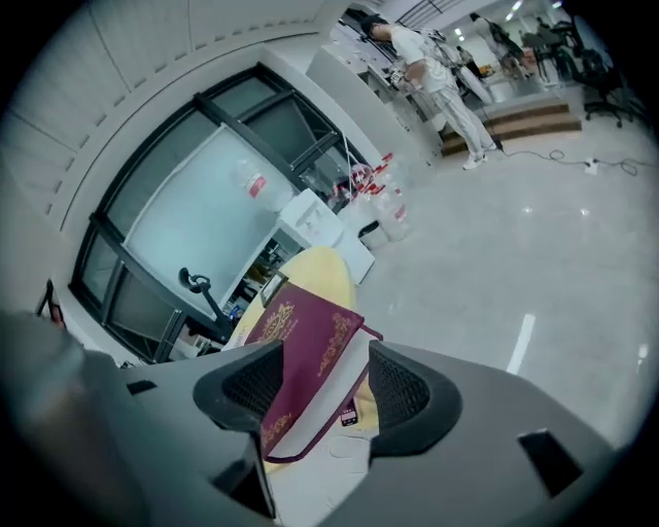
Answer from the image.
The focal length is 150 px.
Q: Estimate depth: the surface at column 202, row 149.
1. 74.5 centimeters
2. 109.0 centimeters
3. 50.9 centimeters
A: 2
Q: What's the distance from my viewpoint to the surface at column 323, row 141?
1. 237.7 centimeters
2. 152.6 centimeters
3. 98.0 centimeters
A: 2
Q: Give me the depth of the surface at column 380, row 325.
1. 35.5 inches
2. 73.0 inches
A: 1
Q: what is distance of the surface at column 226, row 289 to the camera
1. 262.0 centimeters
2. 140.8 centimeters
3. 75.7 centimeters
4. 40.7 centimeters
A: 2
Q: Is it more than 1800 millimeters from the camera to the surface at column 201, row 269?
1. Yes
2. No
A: 2
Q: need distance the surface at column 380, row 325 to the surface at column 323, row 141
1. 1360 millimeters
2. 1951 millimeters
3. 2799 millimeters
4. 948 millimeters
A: 2
